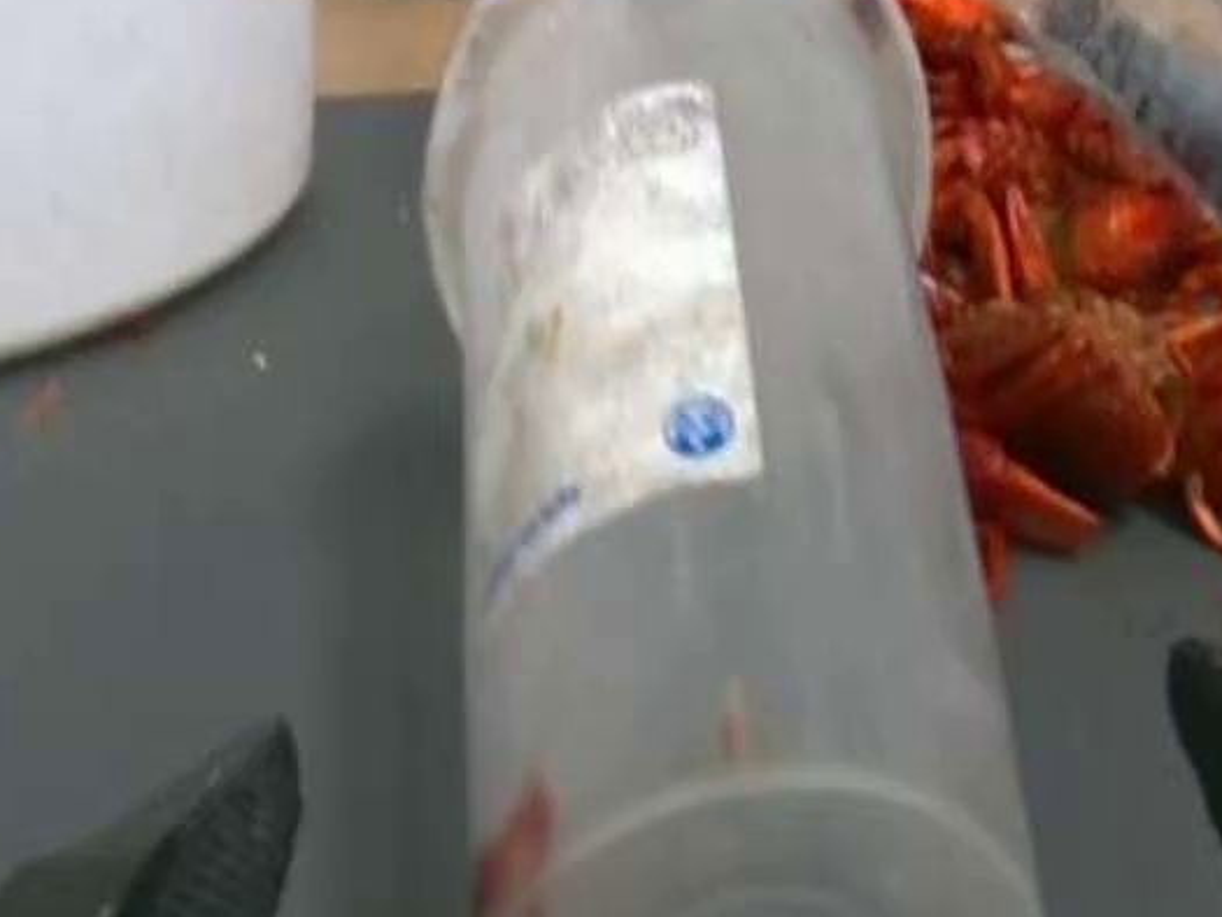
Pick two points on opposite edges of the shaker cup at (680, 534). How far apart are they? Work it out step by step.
Actual span ≈ 5.9 cm
Edge pixels: (464, 547), (968, 517)
Span in the image = √((968 - 464)² + (547 - 517)²) = 505 px
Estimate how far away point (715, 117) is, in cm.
15.0
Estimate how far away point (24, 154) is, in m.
0.25
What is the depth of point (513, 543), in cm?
12.5
